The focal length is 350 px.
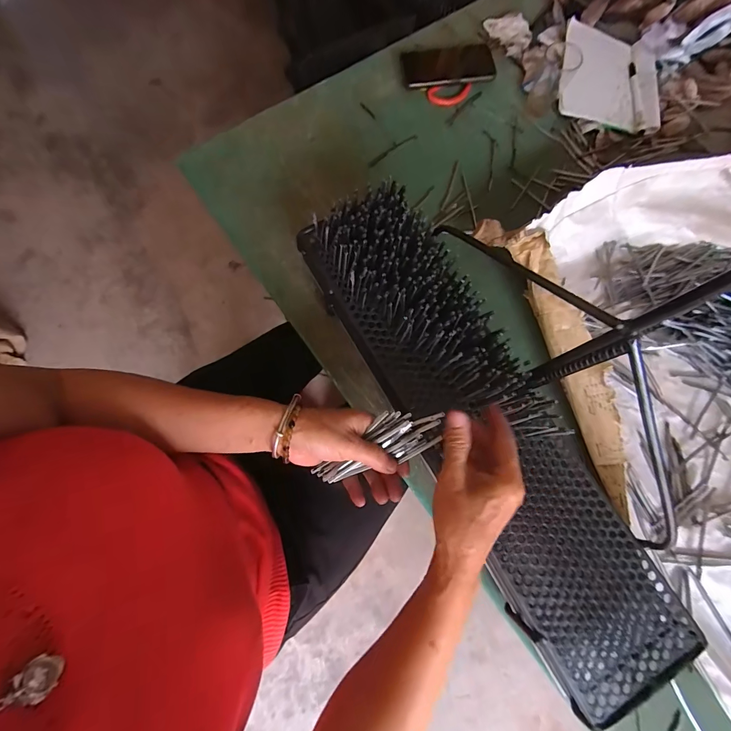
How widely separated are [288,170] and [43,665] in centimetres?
64.1

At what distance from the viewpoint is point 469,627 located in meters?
0.927

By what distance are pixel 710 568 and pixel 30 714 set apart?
0.640 meters

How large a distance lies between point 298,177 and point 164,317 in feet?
2.674

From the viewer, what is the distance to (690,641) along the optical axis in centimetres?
34.2

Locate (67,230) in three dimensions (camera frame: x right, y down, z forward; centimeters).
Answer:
(-118.7, -53.8, 137.5)

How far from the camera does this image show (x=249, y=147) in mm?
589

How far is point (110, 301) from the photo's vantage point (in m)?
1.196

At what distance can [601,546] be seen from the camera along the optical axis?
0.362 metres

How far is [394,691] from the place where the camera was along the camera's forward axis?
0.868 feet

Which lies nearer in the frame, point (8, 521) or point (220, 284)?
point (8, 521)

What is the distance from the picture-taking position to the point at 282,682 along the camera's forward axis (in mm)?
904

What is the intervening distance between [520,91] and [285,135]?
427 mm

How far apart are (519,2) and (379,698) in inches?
42.28

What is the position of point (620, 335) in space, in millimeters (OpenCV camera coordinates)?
(194, -23, 263)

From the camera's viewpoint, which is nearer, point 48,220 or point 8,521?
point 8,521

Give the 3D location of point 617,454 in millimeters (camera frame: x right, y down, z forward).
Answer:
(304, 108, 415)

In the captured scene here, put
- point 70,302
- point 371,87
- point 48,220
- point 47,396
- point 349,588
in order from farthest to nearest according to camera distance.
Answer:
point 48,220 → point 70,302 → point 349,588 → point 371,87 → point 47,396

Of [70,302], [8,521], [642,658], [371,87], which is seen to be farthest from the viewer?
[70,302]

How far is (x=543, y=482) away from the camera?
14.83 inches

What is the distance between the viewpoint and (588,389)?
437 mm

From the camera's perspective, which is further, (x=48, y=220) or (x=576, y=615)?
(x=48, y=220)

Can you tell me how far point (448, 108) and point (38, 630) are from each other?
790 millimetres
